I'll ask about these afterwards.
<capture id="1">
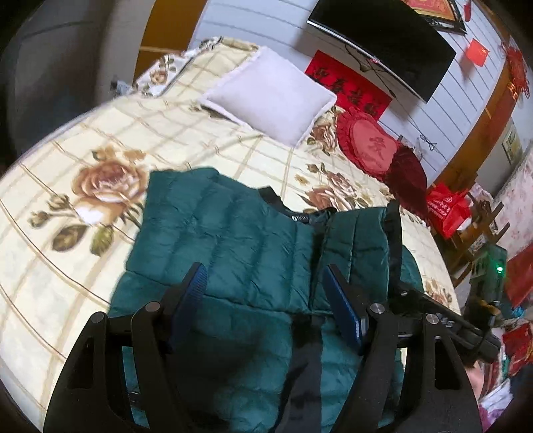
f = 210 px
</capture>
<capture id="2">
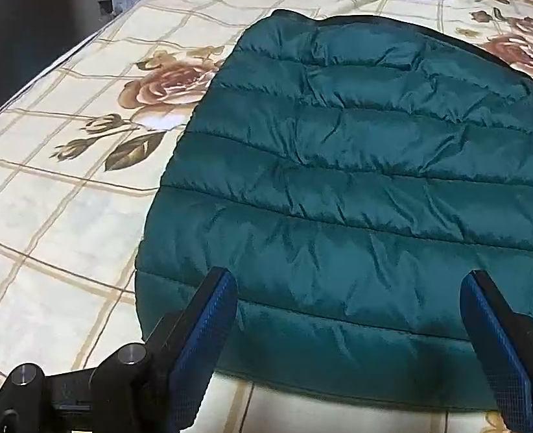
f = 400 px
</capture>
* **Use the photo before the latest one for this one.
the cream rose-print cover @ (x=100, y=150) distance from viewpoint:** 31.5 centimetres
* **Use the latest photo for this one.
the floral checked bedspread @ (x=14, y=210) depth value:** 33.8 centimetres
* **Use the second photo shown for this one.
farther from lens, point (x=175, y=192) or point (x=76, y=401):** point (x=175, y=192)
